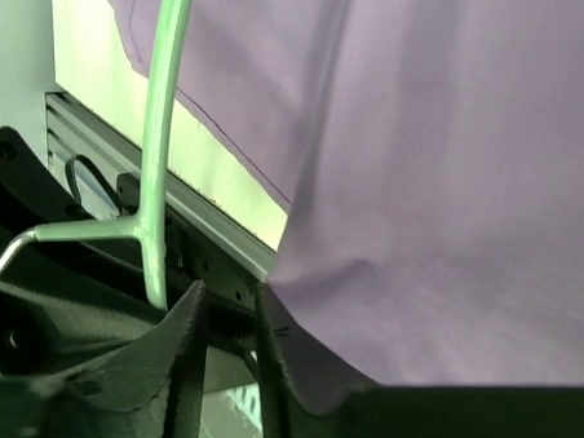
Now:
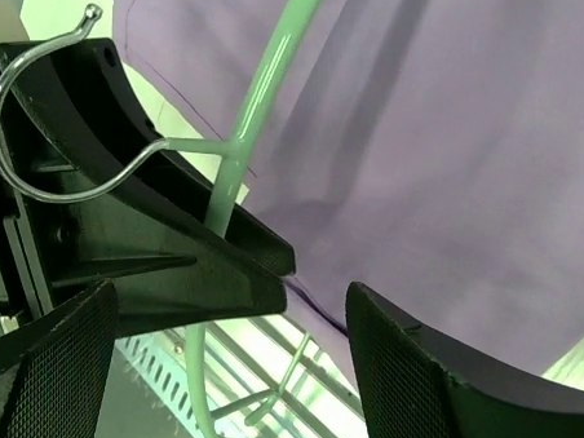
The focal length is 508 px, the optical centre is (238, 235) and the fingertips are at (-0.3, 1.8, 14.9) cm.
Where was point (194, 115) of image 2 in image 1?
[221, 134]
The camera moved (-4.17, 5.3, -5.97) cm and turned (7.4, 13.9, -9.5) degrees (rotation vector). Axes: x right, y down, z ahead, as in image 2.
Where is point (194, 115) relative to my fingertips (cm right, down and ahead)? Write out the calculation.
Same point in image 1: (221, 134)
Lens distortion: small
Without the rotation = (221, 134) rotated by (-7.4, -13.9, 9.5) degrees = (108, 187)
Shift in x = 108 - 194 = -86 px
Pixels from centre = 108 - 238 = -130 px
Depth = (focal length * move right - pixels from centre * move ahead) / shift = (508 * (-4.17) - (-130) * (-5.97)) / (-86) = (-2118.36 - 776.1) / (-86) = -2894.46 / (-86) = 33.7 cm
Right of the camera = (x - centre x) * depth / focal length = (194 - 238) * 33.7 / 508 = -2.9 cm
Down from the camera = (y - centre y) * depth / focal length = (115 - 235) * 33.7 / 508 = -8.0 cm
Offset = (right, down, depth) - fingertips = (-2.9, -8.0, 33.7) - (-0.3, 1.8, 14.9) = (-2.6, -9.8, 18.8) cm
Would closing now pinch that exact spot? no
